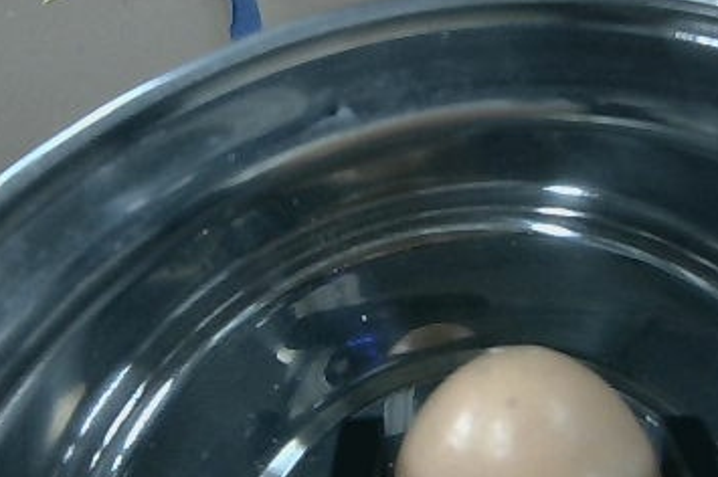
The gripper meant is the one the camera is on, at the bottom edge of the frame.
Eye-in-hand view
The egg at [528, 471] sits 0.03 m from the gripper's fingertips.
